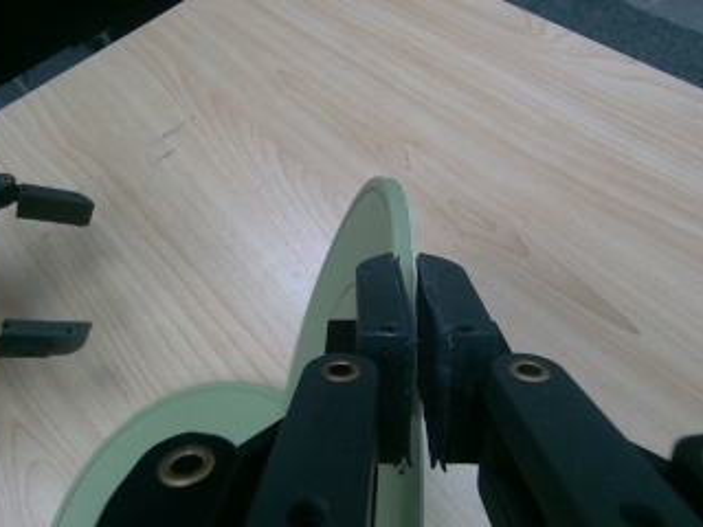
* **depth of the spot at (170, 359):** 0.282 m
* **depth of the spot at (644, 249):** 0.272 m
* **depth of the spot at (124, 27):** 1.344 m
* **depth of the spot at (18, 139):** 0.401 m
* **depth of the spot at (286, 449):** 0.057 m
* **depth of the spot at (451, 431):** 0.079 m
